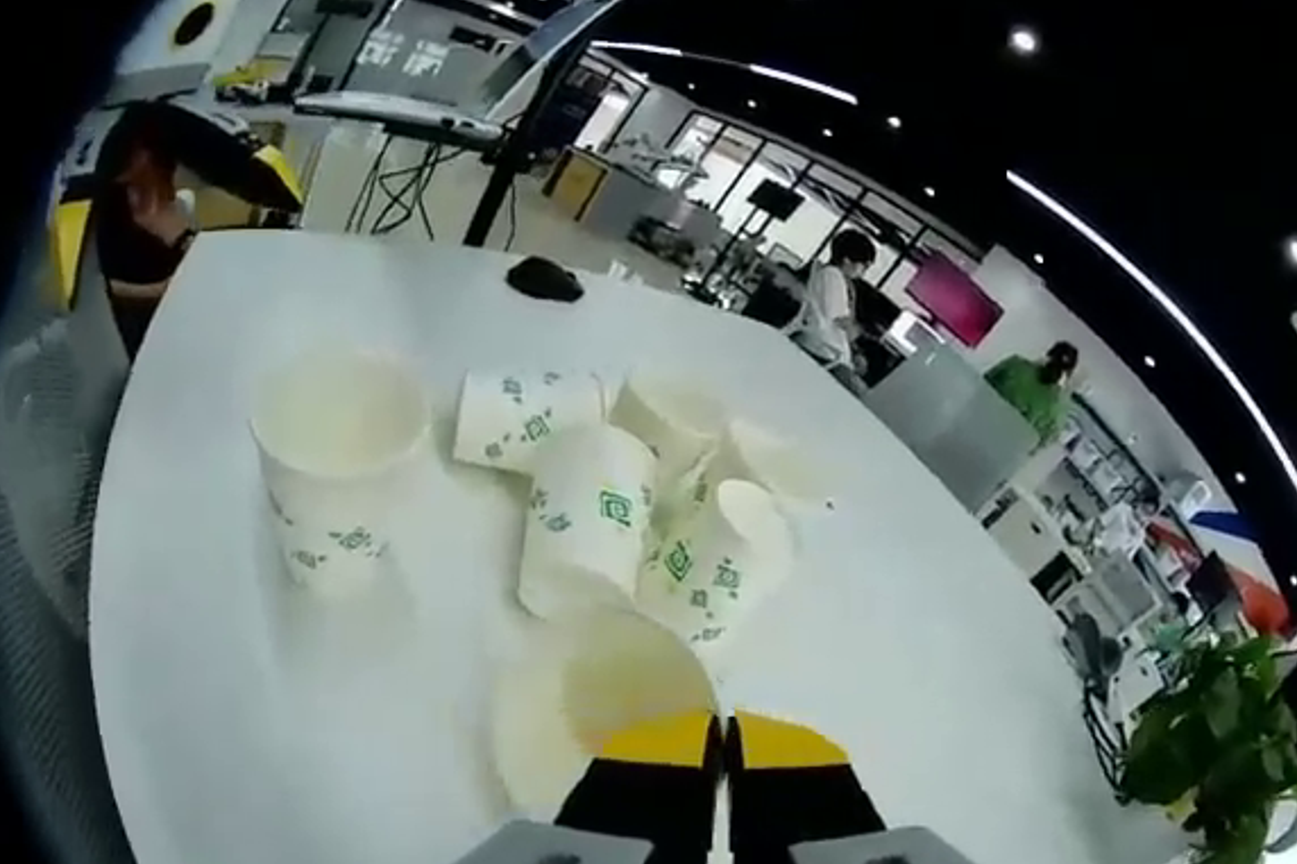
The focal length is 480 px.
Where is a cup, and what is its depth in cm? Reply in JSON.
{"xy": [588, 513], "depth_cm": 20.8}
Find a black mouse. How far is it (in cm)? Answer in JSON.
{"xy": [543, 280], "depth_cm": 49.7}
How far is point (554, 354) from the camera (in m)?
0.42
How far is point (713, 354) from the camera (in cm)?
69.2
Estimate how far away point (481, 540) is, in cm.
22.9
